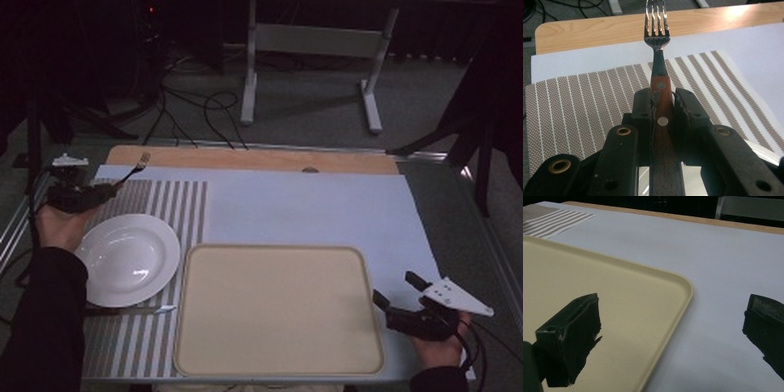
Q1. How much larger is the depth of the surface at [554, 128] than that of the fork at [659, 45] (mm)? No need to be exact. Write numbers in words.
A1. Thirty millimetres.

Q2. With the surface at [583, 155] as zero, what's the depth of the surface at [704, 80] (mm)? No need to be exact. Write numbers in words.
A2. Eighty-one millimetres.

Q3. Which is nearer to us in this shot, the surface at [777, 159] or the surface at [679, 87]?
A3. The surface at [777, 159].

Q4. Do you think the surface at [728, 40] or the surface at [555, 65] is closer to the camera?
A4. The surface at [555, 65].

